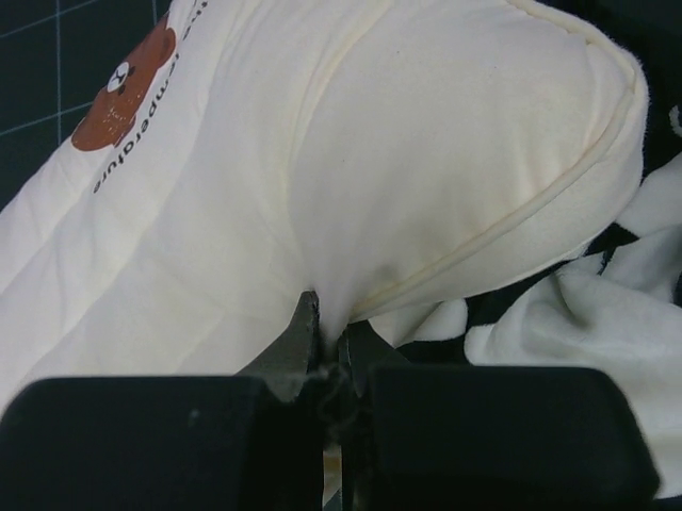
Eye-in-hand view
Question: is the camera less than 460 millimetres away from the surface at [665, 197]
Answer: yes

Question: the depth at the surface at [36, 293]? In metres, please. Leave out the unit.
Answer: 0.241

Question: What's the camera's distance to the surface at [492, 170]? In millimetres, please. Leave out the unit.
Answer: 113

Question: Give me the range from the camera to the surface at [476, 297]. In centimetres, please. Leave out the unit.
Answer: 22.7

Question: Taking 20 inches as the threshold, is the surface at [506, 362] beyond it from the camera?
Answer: no

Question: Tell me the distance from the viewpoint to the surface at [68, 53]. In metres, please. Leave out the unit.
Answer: 0.386

